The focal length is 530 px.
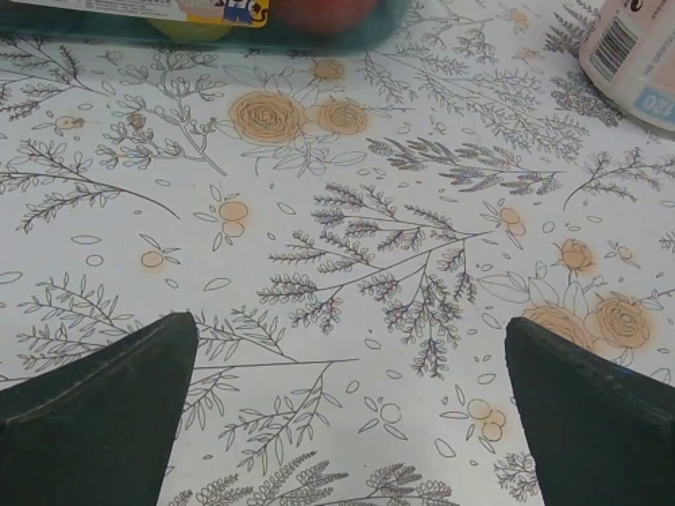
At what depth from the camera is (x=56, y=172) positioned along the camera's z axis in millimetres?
240

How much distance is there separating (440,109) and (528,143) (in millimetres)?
55

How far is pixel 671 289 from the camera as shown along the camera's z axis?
0.261 metres

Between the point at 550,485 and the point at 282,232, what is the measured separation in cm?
15.9

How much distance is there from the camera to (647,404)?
0.270 feet

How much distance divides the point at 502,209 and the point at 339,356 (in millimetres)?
122

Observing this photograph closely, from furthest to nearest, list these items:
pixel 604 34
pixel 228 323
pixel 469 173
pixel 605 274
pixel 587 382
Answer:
pixel 604 34, pixel 469 173, pixel 605 274, pixel 228 323, pixel 587 382

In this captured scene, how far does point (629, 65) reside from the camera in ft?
1.036

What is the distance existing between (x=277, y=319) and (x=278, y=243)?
38mm

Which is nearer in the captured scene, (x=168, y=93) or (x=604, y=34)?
(x=168, y=93)

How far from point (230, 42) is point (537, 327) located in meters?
0.244

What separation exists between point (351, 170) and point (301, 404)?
0.124 m

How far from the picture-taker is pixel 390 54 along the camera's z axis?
0.331 m

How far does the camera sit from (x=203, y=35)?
0.958 feet

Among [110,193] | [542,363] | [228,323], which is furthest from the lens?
[110,193]

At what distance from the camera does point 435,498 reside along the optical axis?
0.615 ft

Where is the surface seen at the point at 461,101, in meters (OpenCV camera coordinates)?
(0.074, -0.090, 0.316)

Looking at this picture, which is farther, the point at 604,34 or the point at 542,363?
the point at 604,34

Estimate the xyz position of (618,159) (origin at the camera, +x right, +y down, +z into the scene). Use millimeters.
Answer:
(169, -56, 311)

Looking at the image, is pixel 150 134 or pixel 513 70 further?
pixel 513 70

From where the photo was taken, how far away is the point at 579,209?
282 mm

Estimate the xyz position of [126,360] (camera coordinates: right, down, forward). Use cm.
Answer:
(-4.2, 2.2, 10.7)

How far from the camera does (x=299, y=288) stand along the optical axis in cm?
22.7
